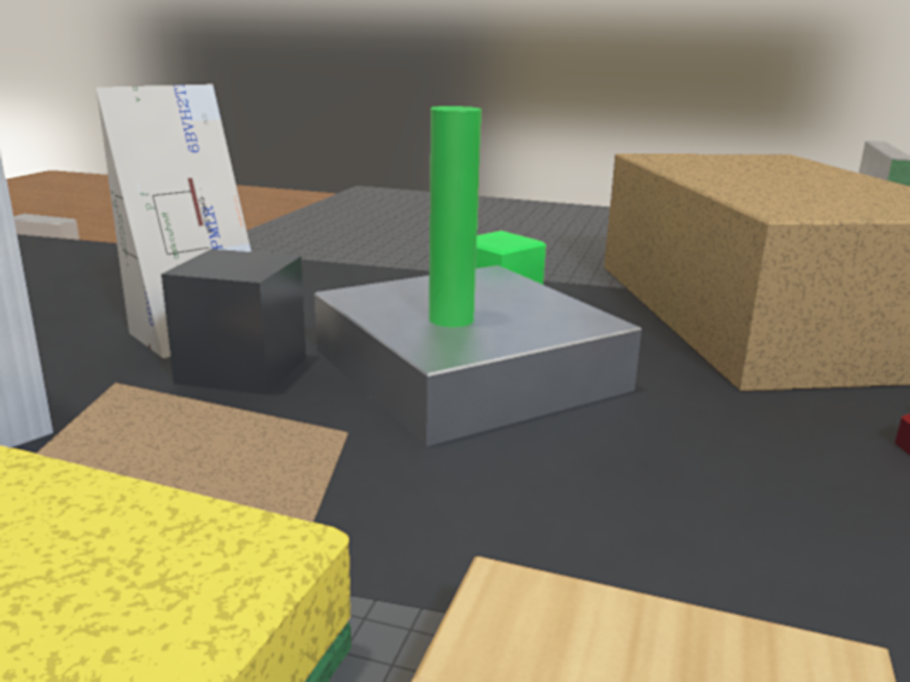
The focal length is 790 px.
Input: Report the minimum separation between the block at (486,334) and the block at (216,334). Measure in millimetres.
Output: 6
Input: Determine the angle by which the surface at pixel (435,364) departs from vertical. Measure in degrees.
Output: 89
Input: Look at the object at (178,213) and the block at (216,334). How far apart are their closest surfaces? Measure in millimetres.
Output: 4
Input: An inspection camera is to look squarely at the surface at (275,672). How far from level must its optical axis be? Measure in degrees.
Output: 0
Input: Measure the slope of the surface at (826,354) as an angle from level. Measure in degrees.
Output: 90
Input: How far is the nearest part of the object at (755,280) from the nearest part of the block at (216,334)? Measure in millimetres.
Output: 140
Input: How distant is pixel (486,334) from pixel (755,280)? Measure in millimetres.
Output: 85
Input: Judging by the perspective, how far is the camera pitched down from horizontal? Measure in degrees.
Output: 21
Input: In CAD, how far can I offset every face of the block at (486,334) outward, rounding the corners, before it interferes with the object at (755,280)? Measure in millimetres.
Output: 34
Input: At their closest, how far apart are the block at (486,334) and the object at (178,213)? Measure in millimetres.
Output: 27
